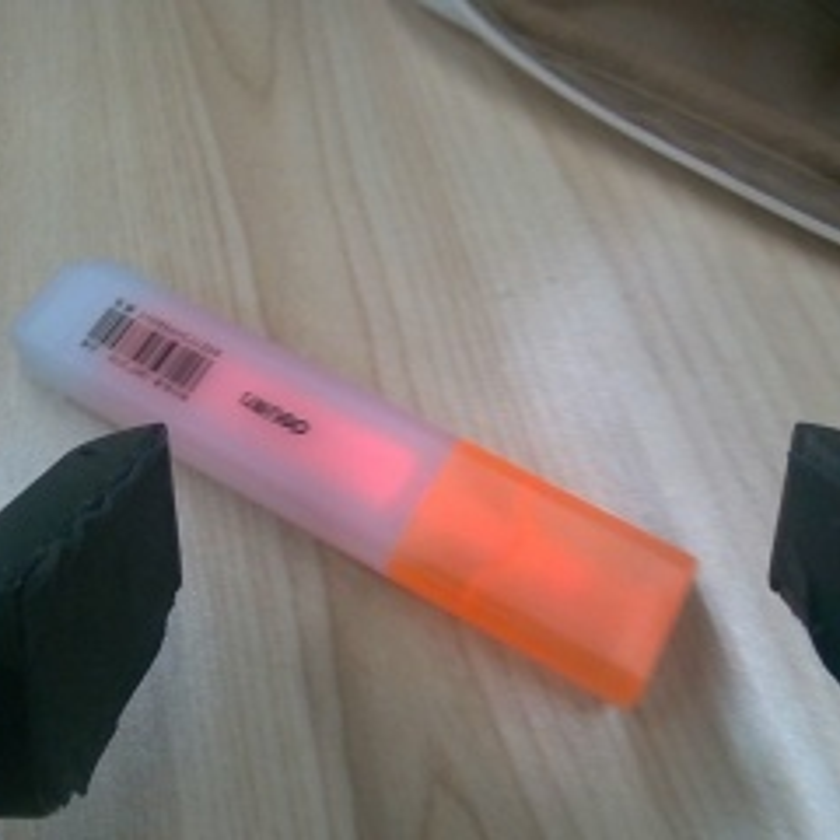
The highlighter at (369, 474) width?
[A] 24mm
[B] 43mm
A
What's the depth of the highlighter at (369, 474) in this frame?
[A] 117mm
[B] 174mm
A
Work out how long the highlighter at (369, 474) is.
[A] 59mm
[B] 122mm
B
